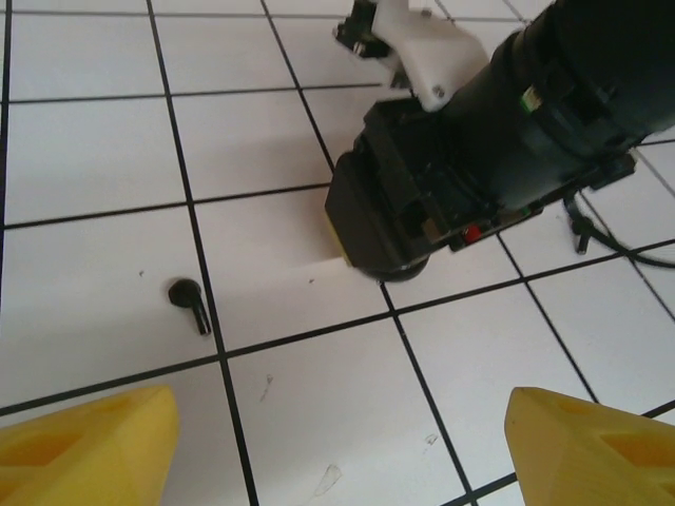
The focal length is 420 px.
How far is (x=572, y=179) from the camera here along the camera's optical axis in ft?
0.509

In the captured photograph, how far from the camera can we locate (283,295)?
238 mm

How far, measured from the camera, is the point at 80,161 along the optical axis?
257mm

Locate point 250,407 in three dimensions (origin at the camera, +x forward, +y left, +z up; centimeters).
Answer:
(20.4, 4.2, -7.4)

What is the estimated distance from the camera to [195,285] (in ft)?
0.732

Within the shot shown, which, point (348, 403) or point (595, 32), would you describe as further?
point (348, 403)

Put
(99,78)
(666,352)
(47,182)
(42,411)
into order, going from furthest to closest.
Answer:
(99,78)
(666,352)
(47,182)
(42,411)

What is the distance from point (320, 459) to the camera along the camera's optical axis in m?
0.198

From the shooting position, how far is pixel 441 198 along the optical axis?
166 millimetres

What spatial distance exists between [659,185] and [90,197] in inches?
17.75

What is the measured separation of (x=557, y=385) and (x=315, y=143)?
0.224 m

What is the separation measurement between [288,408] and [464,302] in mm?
126

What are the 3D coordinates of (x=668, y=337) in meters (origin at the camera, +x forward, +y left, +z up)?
(0.279, -0.224, -0.056)

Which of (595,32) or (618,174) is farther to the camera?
(618,174)

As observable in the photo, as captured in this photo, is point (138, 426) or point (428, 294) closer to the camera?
point (138, 426)

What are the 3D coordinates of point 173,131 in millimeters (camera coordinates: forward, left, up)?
(285, 111, 85)

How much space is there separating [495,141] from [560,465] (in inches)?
4.46

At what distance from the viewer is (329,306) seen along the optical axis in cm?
24.0

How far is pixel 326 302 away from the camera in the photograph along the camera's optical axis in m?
0.241

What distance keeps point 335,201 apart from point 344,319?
0.227 ft

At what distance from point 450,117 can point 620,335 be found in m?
0.206

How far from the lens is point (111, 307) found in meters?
0.215

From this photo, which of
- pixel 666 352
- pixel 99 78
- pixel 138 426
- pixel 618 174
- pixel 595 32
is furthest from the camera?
pixel 99 78
